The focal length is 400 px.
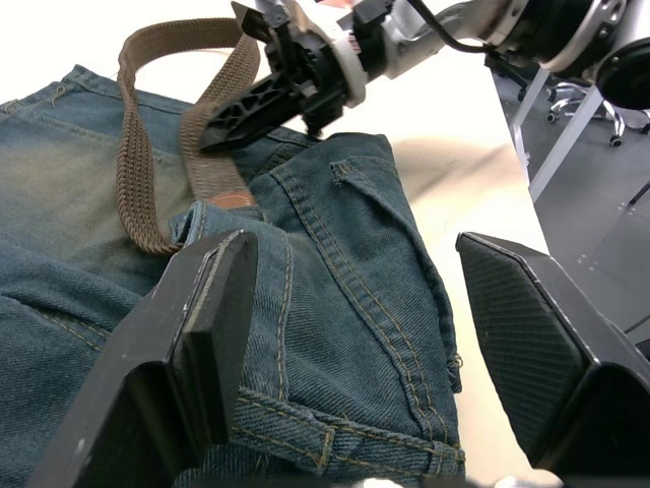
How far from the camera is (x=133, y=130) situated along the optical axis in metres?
0.27

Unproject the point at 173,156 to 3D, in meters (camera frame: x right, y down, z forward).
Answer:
(-0.103, -0.060, 0.276)

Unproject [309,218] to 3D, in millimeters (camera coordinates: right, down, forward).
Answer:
(-7, -13, 219)

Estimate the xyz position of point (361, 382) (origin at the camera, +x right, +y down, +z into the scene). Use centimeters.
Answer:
(1.4, 4.9, 14.1)

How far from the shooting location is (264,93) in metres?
0.26

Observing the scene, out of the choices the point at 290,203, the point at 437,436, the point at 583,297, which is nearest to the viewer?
the point at 583,297

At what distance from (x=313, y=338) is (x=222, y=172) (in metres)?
0.14

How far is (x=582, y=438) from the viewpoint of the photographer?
6.0cm

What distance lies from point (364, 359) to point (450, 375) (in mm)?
37

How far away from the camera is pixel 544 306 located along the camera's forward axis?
2.54 inches

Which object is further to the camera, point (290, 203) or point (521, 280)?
point (290, 203)

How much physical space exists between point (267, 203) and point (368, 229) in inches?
2.44

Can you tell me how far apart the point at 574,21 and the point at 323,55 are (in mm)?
161

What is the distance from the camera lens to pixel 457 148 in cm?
36.1

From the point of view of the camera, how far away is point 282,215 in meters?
0.22

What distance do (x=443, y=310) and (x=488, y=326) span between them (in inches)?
3.82

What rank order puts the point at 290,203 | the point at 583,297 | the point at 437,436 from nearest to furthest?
the point at 583,297
the point at 437,436
the point at 290,203

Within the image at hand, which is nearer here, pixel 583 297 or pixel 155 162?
pixel 583 297

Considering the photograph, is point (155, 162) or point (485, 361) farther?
point (155, 162)

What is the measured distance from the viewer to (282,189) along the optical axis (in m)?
0.23

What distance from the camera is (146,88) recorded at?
0.34 meters

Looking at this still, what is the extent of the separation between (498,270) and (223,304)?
0.05 meters

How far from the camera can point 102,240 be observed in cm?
21.6
